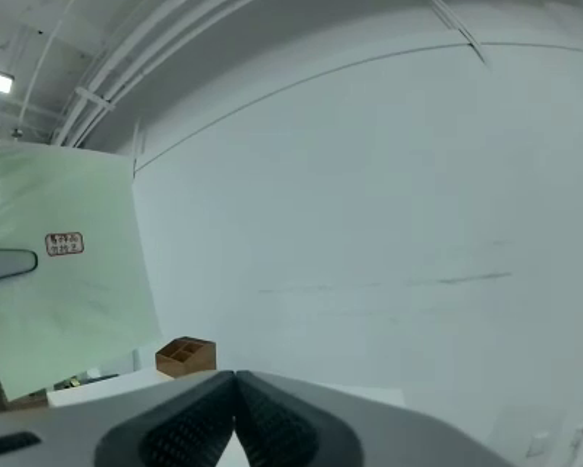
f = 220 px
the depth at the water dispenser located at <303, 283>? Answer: not found
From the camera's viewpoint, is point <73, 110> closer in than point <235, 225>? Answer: no
